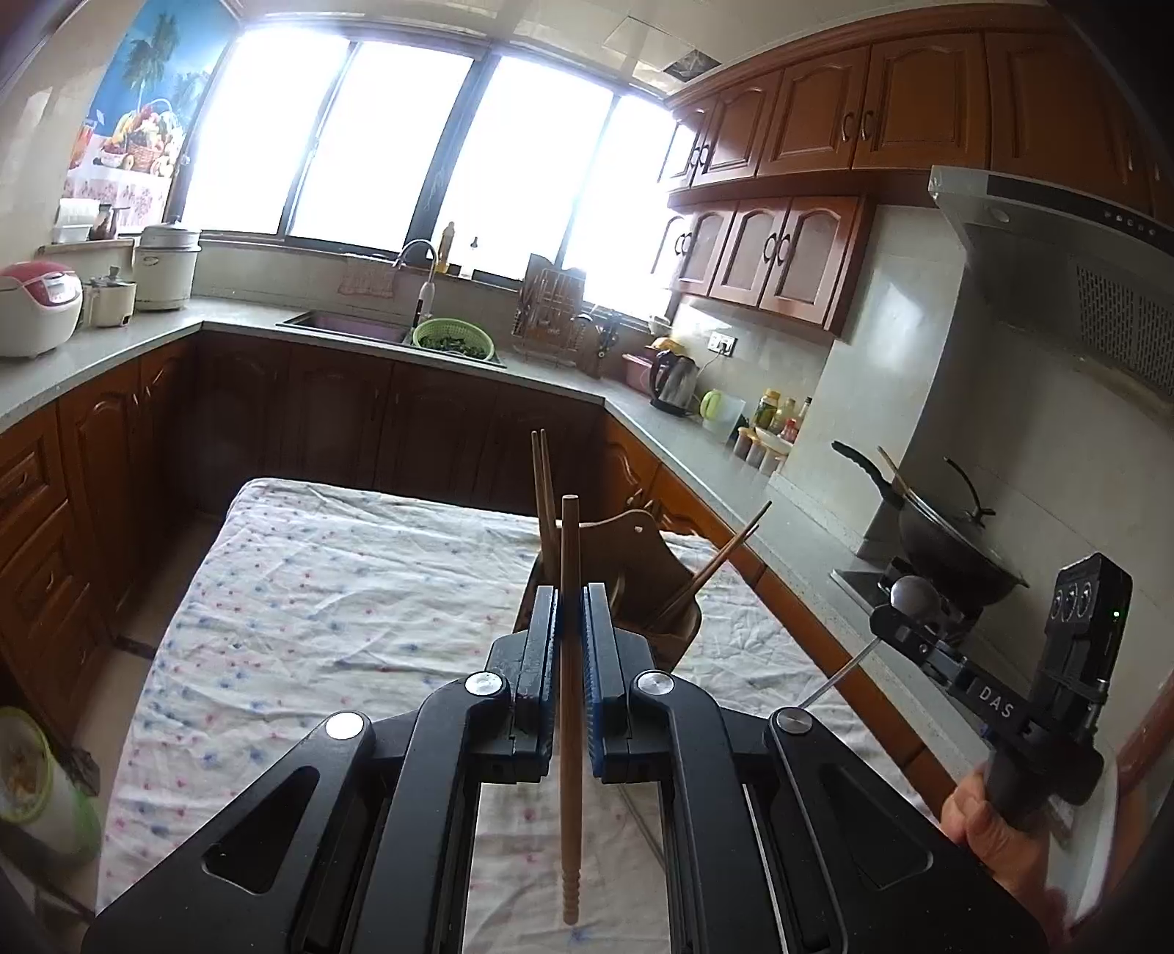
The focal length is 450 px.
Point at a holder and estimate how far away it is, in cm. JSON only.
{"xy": [663, 565], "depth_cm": 39.9}
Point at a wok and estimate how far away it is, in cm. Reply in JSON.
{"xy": [946, 547], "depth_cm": 55.1}
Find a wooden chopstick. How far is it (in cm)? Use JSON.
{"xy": [571, 704], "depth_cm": 11.4}
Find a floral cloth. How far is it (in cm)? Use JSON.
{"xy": [331, 588], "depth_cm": 42.5}
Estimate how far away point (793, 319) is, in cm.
111.5
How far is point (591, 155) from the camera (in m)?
1.772
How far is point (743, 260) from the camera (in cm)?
133.5
